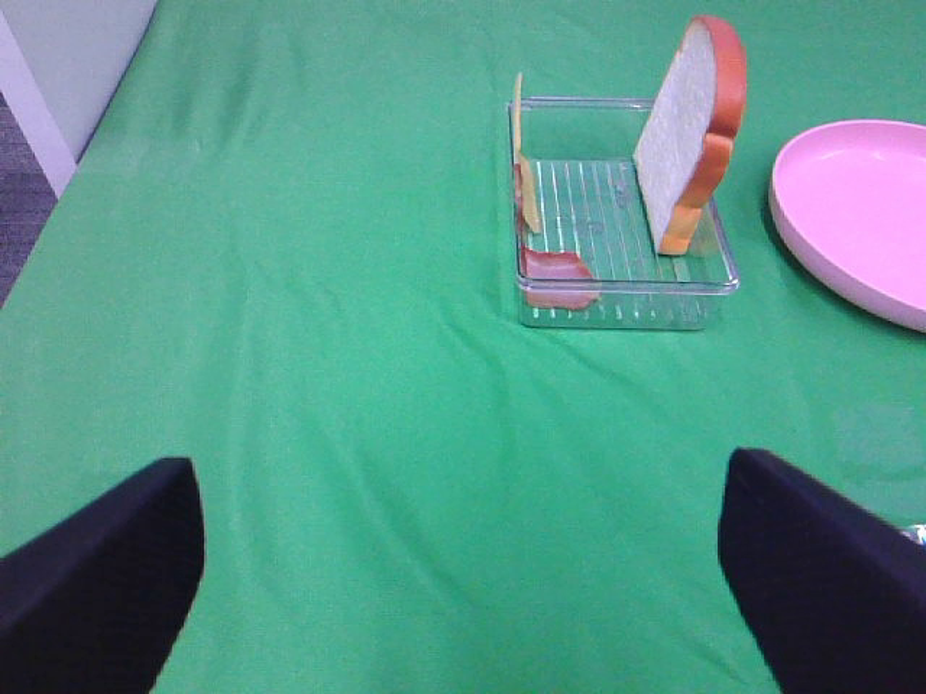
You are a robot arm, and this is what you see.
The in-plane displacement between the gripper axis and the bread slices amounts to 15.1 cm to the right and 1.4 cm up.
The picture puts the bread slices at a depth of 47.3 cm.
